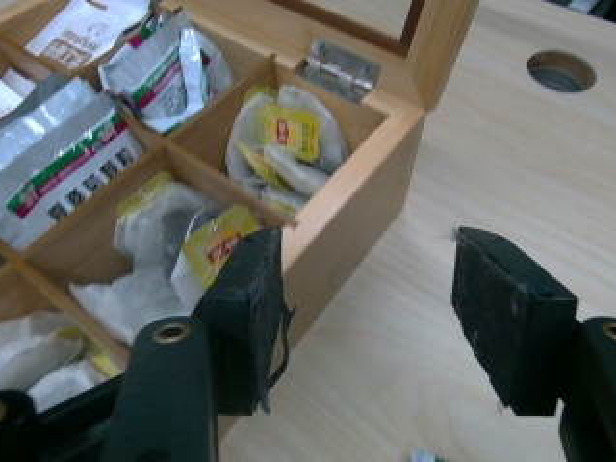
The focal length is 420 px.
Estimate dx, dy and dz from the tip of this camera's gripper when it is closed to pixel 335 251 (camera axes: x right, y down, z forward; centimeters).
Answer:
(-0.3, 0.2, 6.8)

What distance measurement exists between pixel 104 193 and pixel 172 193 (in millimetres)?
26

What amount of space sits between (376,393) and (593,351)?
143 mm

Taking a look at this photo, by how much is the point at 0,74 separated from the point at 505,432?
0.317 m

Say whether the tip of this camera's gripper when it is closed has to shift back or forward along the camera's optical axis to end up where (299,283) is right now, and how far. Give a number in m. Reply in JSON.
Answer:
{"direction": "forward", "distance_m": 0.050}

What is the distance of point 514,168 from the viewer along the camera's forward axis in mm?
255

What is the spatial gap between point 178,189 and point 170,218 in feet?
0.042

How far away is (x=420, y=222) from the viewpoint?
238mm

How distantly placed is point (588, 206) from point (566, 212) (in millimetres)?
14

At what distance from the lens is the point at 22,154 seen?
0.164 metres

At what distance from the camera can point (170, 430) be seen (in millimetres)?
49

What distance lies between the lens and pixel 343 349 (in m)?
0.202

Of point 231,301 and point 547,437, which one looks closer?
point 231,301

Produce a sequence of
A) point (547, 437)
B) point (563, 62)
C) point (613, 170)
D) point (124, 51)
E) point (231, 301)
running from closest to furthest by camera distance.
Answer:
point (231, 301) → point (547, 437) → point (124, 51) → point (613, 170) → point (563, 62)

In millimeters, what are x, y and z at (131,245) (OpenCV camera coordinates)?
(-75, 6, 182)

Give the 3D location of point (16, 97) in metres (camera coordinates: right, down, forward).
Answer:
(-0.155, -0.072, 0.231)

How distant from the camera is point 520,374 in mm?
71

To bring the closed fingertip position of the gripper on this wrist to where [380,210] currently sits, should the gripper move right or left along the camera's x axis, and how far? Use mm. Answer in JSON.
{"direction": "right", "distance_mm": 20}

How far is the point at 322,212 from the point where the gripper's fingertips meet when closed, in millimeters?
46

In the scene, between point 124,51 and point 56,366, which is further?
point 124,51

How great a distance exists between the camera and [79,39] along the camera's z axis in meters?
0.234

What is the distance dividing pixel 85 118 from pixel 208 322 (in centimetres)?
14.3

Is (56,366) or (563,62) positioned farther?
(563,62)

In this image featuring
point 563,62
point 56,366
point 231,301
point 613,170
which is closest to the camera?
point 231,301

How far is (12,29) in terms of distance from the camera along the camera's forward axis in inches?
9.30

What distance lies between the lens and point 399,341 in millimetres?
202

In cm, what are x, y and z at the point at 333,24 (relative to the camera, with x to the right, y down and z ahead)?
(1.2, -9.6, 19.2)
